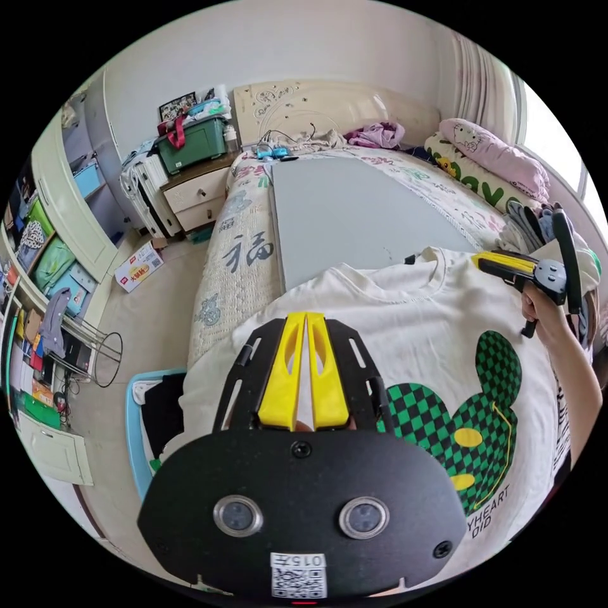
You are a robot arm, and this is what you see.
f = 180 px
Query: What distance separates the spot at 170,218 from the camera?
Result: About 107.1 centimeters.
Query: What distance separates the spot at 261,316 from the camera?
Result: About 23.9 centimeters.
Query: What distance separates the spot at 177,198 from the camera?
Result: About 89.0 centimeters.
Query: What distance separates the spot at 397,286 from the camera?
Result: About 24.3 centimeters.
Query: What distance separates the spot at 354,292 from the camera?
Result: About 23.6 centimeters.
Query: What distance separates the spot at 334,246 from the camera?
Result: About 31.2 centimeters.
